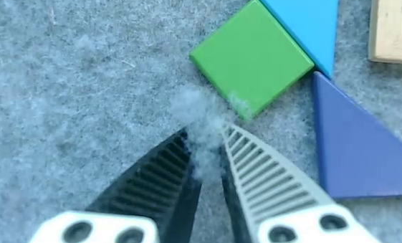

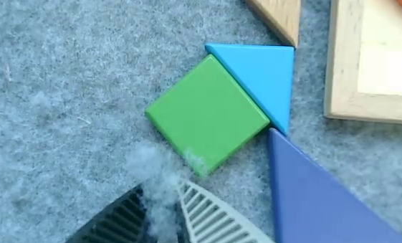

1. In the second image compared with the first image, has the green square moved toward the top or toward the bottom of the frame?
toward the bottom
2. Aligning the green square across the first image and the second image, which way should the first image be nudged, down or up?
down
